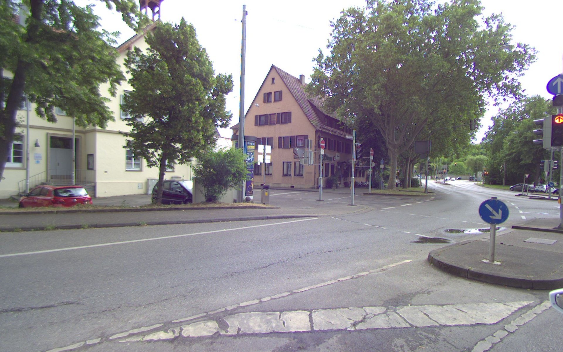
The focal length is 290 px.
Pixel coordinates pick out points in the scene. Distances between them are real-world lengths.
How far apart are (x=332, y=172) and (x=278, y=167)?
23.8 feet

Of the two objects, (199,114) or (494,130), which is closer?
(199,114)

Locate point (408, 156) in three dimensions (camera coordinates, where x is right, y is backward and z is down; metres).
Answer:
(19.50, -45.16, -3.26)

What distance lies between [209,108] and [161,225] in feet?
16.6

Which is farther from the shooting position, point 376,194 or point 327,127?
point 327,127

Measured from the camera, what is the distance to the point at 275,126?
35080mm

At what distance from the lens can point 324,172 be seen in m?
34.8

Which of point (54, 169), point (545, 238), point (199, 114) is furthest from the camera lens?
point (54, 169)

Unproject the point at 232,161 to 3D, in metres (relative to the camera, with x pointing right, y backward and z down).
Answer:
(-2.15, -12.02, -0.65)

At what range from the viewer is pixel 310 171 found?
32.6 meters

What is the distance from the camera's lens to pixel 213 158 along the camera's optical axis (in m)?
11.6

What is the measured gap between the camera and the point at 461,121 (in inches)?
1274

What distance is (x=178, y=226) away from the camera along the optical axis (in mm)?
7956

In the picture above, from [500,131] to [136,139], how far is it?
300 ft

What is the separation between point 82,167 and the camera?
21.9 metres

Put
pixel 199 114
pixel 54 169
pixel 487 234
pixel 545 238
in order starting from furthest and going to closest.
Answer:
1. pixel 54 169
2. pixel 199 114
3. pixel 487 234
4. pixel 545 238

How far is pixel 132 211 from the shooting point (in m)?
9.21

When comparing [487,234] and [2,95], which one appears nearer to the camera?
[487,234]

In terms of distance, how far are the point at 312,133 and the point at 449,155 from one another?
1363 inches

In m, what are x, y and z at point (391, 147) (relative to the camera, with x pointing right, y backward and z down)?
(10.63, -28.41, -2.90)

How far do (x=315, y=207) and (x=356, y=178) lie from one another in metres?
32.8

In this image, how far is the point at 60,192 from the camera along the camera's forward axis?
40.7 feet

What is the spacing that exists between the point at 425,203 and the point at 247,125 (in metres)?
25.5
